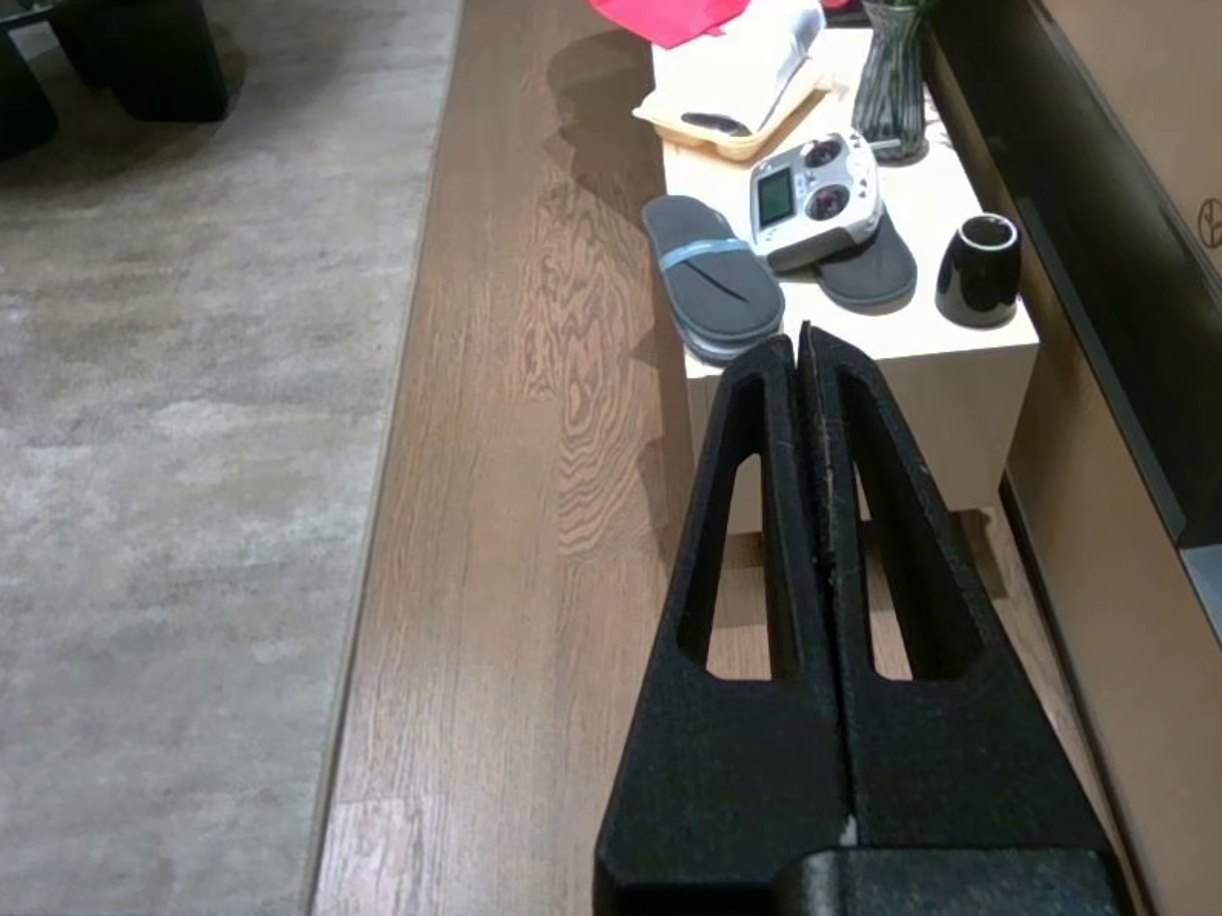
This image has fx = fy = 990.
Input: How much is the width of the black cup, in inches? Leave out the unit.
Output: 3.4
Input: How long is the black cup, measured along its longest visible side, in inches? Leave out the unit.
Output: 4.8
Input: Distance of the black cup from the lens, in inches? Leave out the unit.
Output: 42.1
